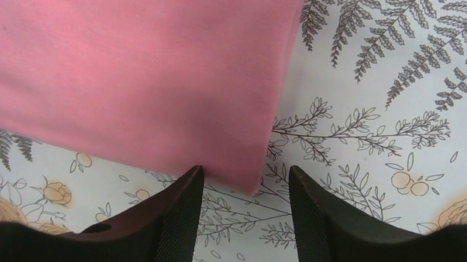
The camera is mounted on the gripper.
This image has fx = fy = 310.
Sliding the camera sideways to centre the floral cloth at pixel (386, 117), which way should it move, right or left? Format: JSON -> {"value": "right"}
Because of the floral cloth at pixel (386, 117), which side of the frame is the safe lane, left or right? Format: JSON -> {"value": "left"}
